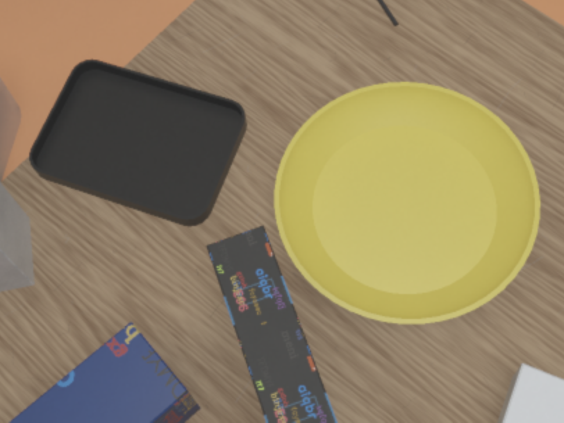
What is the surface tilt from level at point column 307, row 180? 34°
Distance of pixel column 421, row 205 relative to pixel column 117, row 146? 0.167 meters
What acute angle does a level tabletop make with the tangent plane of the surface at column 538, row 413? 0°
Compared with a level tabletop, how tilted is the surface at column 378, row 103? 40°
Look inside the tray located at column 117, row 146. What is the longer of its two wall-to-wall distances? 0.101 meters
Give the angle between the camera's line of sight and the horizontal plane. 68°
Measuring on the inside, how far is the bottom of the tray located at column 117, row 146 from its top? 0.008 meters
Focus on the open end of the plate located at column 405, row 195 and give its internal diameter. 0.127 meters
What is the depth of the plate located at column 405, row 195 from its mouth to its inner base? 0.014 meters
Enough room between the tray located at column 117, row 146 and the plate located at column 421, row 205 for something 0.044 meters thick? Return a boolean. False
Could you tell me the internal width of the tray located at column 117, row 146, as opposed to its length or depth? 0.070 meters
